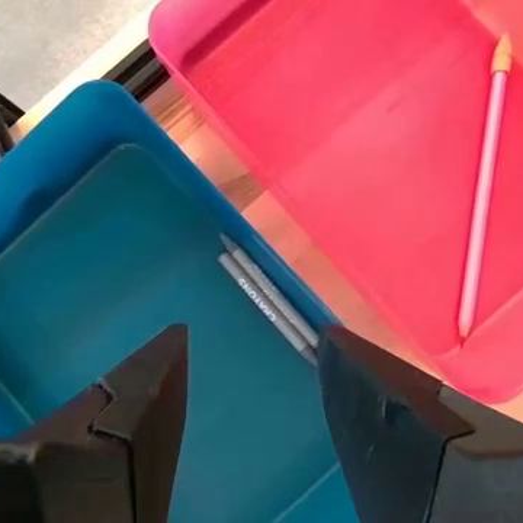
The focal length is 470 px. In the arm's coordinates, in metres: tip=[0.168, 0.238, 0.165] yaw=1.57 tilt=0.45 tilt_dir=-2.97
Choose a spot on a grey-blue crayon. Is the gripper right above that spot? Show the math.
Grey-blue crayon: at (249, 285)
Going straight down, the gripper lands at: (260, 323)
Offset right in the picture ≈ -0.006 m
Offset up in the picture ≈ 0.024 m
Picture right, in the arm's axes = (cos(yaw), sin(yaw)) = (cos(1.57), sin(1.57)) = (0.001, 1.000)
Picture up, in the arm's axes = (-sin(yaw), cos(yaw)) = (-1.000, 0.001)
Move = offset right · picture right + offset up · picture up = -0.006 · (0.001, 1.000) + 0.024 · (-1.000, 0.001) = (-0.024, -0.006) m
Goal = tip + move = (0.168, 0.238) + (-0.024, -0.006) = (0.144, 0.232) m
Length of the move = √((-0.024)² + (-0.006)²) = 0.025 m
Lined up (within 0.02 m)? 0.025 ≥ 0.02, so no
